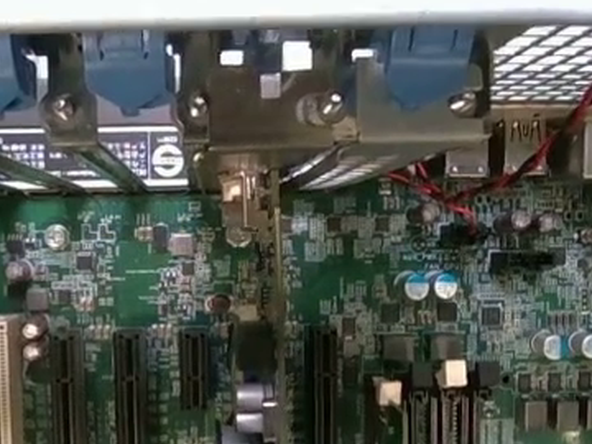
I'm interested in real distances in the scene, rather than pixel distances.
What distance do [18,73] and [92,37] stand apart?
12 mm

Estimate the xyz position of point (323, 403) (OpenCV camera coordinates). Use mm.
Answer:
(8, 58, 205)

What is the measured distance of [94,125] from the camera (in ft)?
0.319

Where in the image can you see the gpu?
[244, 367]

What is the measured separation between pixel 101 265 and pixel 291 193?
0.065 m

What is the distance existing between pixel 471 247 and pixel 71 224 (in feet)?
0.425

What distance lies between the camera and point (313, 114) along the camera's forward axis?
10.3 cm

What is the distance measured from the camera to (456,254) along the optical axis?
8.64 inches

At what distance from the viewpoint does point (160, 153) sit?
0.207 m

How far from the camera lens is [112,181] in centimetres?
17.4

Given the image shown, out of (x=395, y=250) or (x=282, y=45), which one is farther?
(x=395, y=250)

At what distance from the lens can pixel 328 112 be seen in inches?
4.03

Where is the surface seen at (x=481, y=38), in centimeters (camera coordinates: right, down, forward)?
(2.6, -2.7, 10.1)

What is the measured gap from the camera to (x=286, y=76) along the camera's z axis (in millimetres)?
102

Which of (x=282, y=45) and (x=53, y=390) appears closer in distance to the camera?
(x=282, y=45)

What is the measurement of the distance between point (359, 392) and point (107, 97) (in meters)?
0.151

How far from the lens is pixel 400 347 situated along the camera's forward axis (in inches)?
8.37

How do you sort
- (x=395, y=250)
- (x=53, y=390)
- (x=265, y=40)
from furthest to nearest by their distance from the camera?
1. (x=395, y=250)
2. (x=53, y=390)
3. (x=265, y=40)
